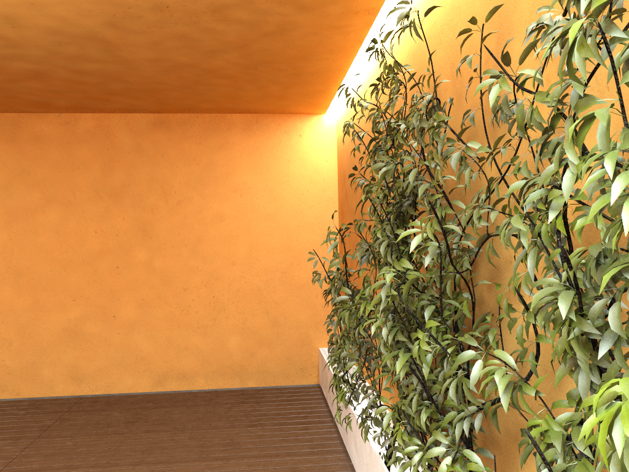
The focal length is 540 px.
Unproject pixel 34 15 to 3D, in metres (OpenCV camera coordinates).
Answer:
(-1.68, -1.33, 3.27)

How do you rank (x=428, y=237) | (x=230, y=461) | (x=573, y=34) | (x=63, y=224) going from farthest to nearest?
(x=63, y=224) → (x=230, y=461) → (x=428, y=237) → (x=573, y=34)

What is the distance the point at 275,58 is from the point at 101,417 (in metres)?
3.56

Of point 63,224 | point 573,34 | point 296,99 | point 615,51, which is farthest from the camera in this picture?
point 63,224

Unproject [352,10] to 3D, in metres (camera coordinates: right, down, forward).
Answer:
(0.23, -1.37, 3.30)

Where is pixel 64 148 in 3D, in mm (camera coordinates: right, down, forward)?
(-2653, -930, 5787)

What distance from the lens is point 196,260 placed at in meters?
5.92

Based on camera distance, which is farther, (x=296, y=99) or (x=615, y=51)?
(x=296, y=99)

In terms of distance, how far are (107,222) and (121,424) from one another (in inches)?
84.3

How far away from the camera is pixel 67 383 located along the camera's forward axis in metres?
5.78

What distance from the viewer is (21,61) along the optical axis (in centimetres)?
411

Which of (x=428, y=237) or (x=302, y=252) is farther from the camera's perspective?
(x=302, y=252)

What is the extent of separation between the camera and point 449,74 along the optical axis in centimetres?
249

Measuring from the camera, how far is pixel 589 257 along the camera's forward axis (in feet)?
3.30

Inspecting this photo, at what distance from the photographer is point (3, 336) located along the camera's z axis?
5.72m

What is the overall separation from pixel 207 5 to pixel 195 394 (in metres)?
3.95

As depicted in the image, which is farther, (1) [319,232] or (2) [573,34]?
(1) [319,232]

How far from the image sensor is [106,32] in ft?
11.7

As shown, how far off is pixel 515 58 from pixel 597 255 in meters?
1.14

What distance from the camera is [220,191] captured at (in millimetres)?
5952

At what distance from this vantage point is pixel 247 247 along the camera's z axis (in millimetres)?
5977

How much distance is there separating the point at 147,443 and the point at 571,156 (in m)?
4.16

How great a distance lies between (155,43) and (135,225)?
253cm
